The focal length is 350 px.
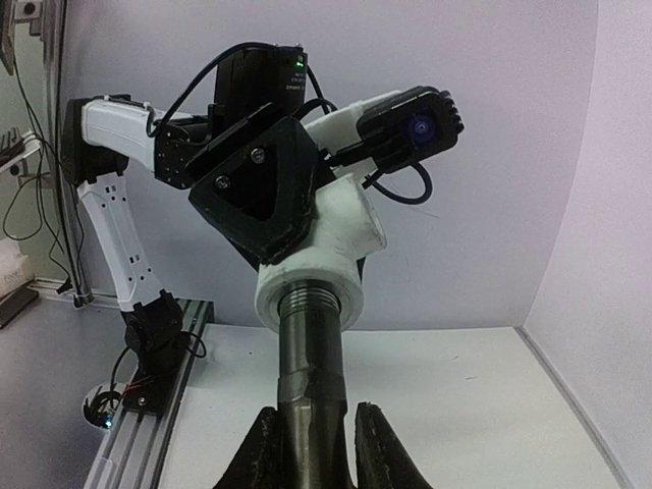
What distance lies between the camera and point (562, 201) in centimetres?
64.9

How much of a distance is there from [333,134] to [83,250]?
0.690 m

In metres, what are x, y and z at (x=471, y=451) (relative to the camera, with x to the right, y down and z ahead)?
(0.234, 0.318, 0.441)

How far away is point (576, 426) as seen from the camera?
461 mm

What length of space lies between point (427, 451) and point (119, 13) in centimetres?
87.9

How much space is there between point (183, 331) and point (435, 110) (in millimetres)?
604

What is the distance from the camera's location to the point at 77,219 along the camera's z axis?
1.986ft

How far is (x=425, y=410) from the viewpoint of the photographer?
52.4cm

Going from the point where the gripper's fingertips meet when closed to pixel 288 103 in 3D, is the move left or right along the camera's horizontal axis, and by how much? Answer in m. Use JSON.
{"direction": "left", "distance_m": 0.024}

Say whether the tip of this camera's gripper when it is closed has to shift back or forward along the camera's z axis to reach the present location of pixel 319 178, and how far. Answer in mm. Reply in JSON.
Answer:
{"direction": "forward", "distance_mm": 75}

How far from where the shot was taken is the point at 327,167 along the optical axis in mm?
178

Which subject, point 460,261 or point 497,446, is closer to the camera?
point 497,446

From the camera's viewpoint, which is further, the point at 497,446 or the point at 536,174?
the point at 536,174

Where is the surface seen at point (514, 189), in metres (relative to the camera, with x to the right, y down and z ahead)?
(0.399, -0.112, 0.633)

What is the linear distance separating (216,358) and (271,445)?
1.909ft

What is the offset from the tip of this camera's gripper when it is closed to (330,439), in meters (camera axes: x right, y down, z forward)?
(0.001, -0.004, -0.017)

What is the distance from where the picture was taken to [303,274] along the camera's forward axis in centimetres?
11.0

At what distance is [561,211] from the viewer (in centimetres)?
65.8

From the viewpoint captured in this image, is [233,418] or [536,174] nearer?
[233,418]

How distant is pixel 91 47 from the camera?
0.473m

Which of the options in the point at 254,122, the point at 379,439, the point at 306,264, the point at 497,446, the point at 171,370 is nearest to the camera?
the point at 379,439

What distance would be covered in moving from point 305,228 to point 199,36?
21.27 inches

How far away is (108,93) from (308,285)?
622 mm

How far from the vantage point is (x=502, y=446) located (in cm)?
44.4

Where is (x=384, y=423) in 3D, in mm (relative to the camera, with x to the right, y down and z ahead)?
(16, 44, 78)

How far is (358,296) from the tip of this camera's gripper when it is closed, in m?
0.044

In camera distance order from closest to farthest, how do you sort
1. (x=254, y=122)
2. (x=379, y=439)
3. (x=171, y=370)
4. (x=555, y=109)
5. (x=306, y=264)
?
(x=379, y=439) < (x=306, y=264) < (x=254, y=122) < (x=171, y=370) < (x=555, y=109)
